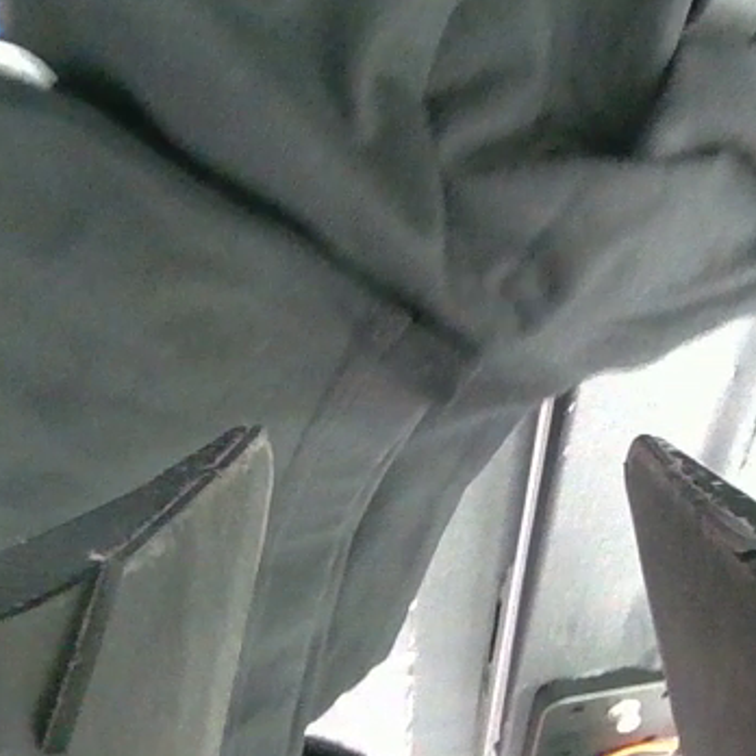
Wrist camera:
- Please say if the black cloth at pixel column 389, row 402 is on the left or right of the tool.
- left
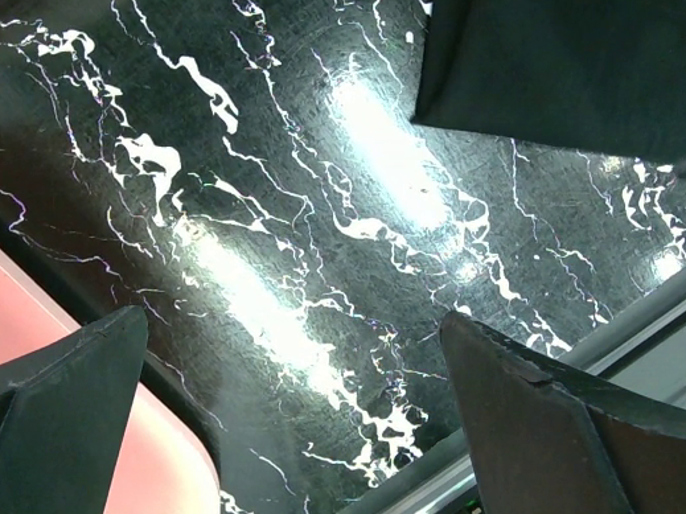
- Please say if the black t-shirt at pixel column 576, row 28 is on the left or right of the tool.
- right
